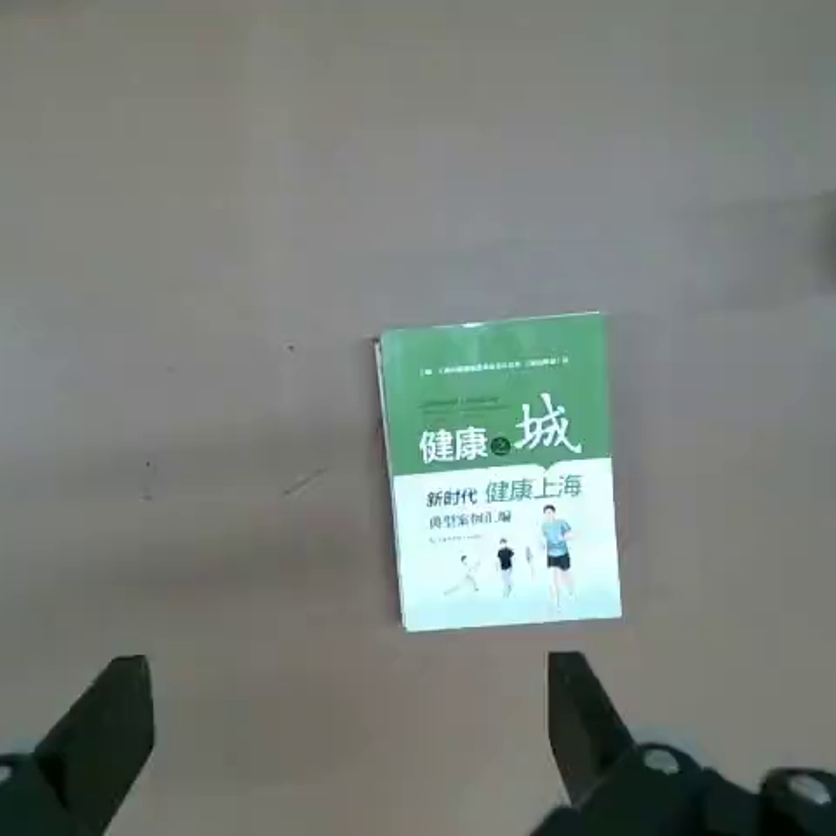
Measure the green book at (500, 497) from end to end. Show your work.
Physical size ~ 24.0 cm
Edge pixels: (489, 322), (509, 625)
Size in the image = sqrt((509 - 489)**2 + (625 - 322)**2) = 304 px
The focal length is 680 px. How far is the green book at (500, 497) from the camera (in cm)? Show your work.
Distance = focal length * physical size / size in the image = 680 * 24.0 / 304 = 53.7 cm
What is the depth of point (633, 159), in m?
0.551
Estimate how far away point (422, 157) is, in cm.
54.9
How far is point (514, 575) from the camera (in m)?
0.534
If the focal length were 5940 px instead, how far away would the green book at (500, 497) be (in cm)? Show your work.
Distance = focal length * physical size / size in the image = 5940 * 24.0 / 304 = 468.9 cm
